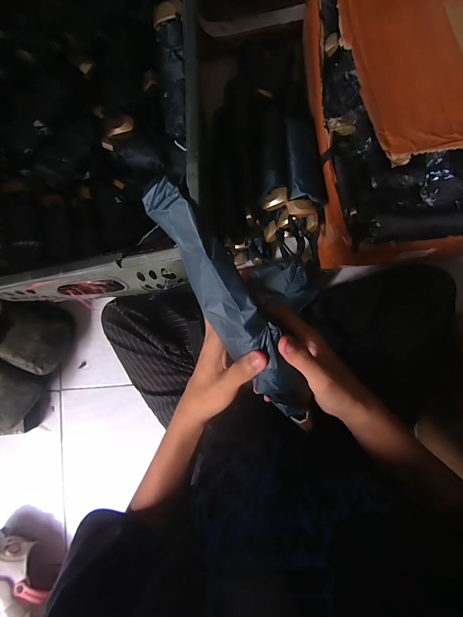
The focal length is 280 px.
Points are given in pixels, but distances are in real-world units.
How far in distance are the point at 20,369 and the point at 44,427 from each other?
0.18 m

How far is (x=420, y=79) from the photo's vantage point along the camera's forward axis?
1.084ft

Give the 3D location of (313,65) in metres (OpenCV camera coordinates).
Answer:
(0.143, -0.425, 0.489)

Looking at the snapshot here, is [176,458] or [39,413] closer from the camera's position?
[176,458]

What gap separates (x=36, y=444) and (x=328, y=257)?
80.3cm

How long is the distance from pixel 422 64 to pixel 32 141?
0.56m

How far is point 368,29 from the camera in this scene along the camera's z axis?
0.36 meters

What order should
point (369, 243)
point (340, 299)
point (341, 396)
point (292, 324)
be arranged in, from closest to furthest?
point (341, 396) < point (292, 324) < point (369, 243) < point (340, 299)

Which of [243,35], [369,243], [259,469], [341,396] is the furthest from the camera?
[243,35]

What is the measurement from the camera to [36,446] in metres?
0.68

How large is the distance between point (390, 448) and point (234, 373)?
0.602ft

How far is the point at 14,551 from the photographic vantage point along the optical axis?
23.44 inches

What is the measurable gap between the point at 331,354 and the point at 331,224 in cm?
30.5

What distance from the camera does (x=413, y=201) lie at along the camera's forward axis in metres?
0.42

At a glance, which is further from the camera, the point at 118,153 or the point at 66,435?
the point at 66,435

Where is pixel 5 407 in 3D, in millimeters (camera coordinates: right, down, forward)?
(-468, 205, 579)

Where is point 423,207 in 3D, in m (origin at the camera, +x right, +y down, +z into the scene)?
(0.284, -0.150, 0.414)

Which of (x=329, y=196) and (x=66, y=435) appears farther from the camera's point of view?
(x=66, y=435)

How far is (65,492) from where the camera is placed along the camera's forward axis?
65.3 centimetres

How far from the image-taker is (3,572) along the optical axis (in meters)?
0.58

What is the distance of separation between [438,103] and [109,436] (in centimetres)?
82.8

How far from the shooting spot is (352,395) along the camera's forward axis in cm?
25.9

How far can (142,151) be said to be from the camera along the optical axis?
1.514 ft
